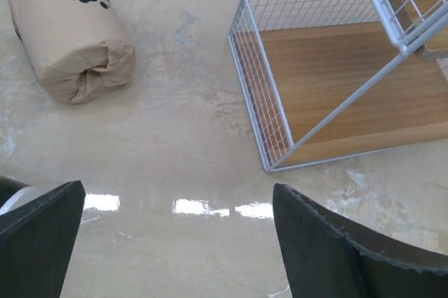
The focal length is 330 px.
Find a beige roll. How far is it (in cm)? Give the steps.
Location: (79, 45)
Endpoints: (25, 51), (113, 9)
Size in pixels = √((113 - 25)² + (51 - 9)²) = 98 px
Physical size ≈ 9.9 cm
Depth = focal length × physical size / size in pixels = 330 × 9.9 / 98 = 33.3 cm
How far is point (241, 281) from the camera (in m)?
0.35
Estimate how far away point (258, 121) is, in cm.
40.9
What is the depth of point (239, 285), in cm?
34.8
